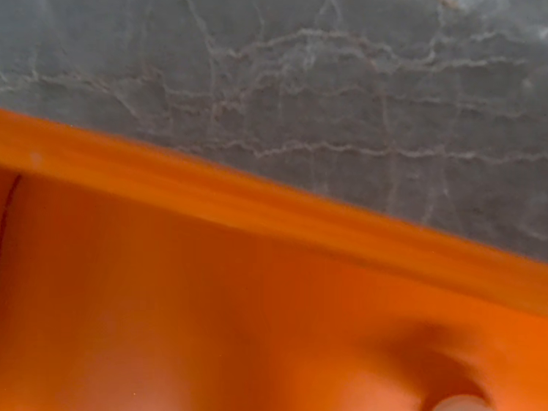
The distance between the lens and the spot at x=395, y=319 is 4.3 inches.
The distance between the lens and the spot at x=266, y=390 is 4.4 inches.
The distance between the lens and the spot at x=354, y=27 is 4.3 inches.
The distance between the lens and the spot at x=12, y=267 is 4.4 inches.
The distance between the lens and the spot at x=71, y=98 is 4.4 inches.
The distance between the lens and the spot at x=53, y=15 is 4.4 inches.
